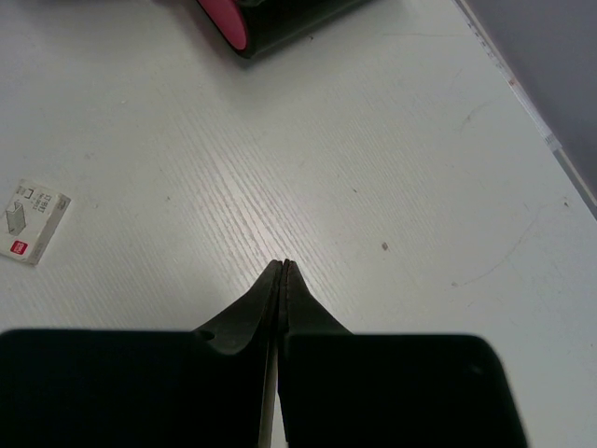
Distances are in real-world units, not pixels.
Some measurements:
If I drew a straight line from the spot at pixel <115, 249> to the spot at pixel <20, 302>, how long would it be?
Answer: 7.3 centimeters
If I drew a straight line from the spot at pixel <94, 266> to the spot at pixel <338, 309>, how long would it be?
Answer: 19.4 centimeters
If I drew a straight line from the spot at pixel <394, 91> to the spot at pixel <300, 60>, how long would it be?
Answer: 9.5 centimeters
